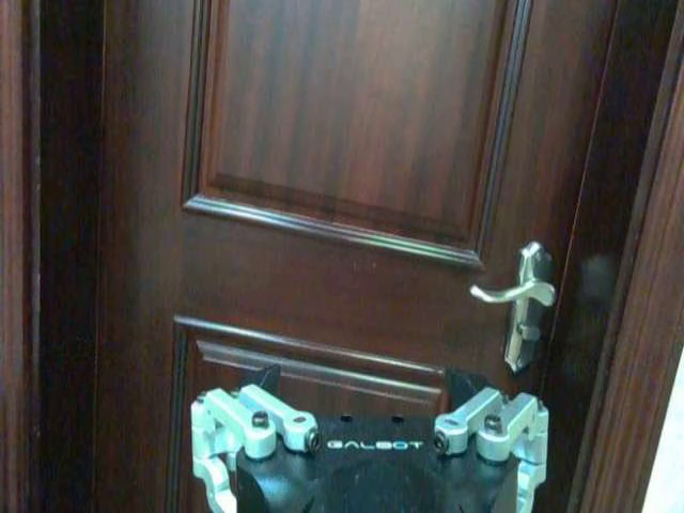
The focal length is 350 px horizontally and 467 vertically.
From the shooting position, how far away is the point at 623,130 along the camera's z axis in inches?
16.08

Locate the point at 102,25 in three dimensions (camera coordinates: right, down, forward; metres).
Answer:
(-0.309, -0.223, 0.435)

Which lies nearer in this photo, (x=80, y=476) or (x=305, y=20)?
(x=305, y=20)

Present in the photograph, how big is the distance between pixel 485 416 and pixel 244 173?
41.4 cm

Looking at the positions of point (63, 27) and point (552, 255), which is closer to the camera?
point (63, 27)

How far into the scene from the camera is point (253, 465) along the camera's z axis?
117mm

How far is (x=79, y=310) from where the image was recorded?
1.486 ft

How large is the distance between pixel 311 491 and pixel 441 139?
0.42 m

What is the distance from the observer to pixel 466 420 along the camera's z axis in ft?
0.41

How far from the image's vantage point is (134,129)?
460mm

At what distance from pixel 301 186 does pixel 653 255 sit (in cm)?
41.4

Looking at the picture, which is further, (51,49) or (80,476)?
(80,476)

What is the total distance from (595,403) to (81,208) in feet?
2.15

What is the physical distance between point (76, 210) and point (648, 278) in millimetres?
672

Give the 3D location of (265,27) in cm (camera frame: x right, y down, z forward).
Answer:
(-10.6, -22.8, 44.8)

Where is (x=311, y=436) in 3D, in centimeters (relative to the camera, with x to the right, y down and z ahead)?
(-1.2, 4.6, 12.0)

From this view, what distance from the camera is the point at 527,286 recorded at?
0.44 metres

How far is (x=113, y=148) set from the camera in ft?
1.51

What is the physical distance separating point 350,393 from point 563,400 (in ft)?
0.94

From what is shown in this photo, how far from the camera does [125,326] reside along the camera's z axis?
0.49 m

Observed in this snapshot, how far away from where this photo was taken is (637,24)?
0.41 meters
